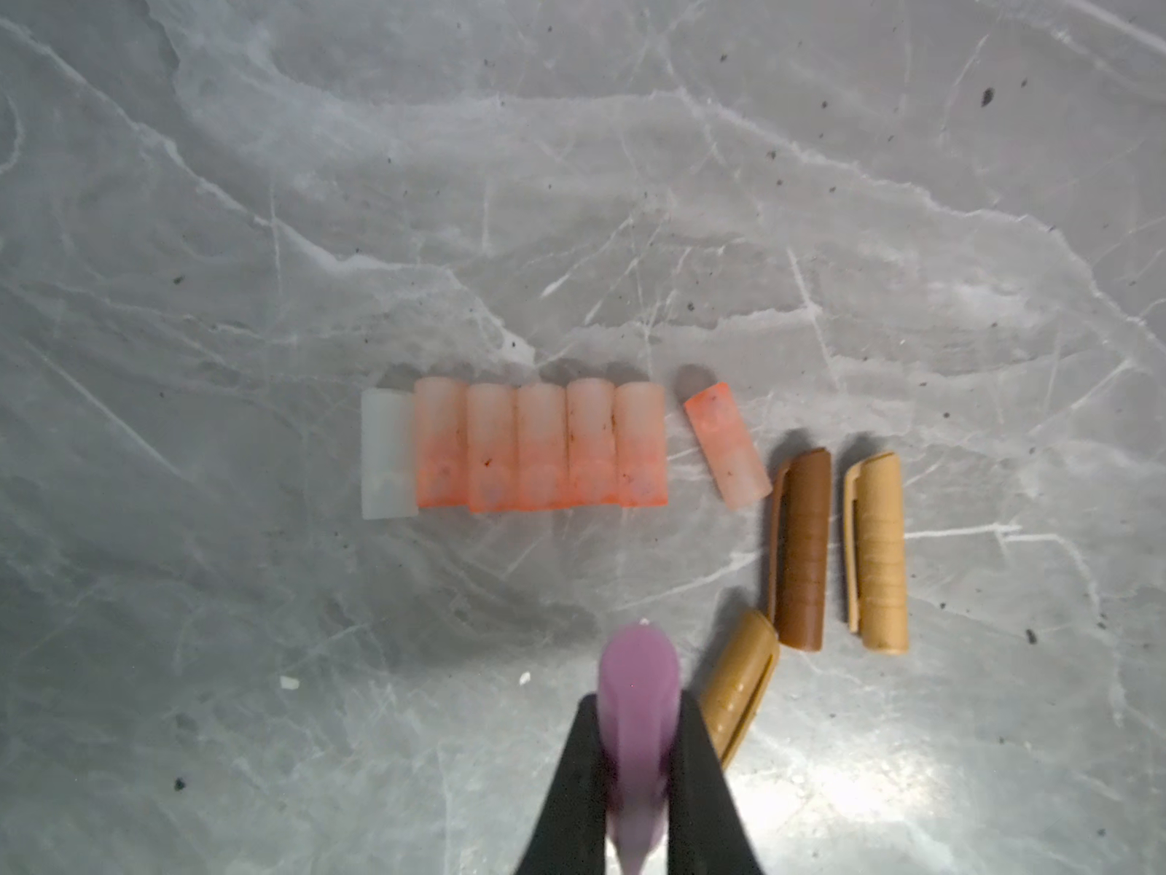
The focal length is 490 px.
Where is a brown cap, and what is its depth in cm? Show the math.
Pixel: (799, 523)
Edge pixels: (769, 546), (827, 550)
Size in the image = √((827 − 769)² + (550 − 546)²) = 58 px
Real size ≈ 1.8 cm
Depth = focal length × real size / size in the image = 490 × 1.8 / 58 = 15.2 cm
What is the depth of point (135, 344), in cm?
15.4
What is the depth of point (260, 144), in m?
0.164
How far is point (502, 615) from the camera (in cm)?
15.3
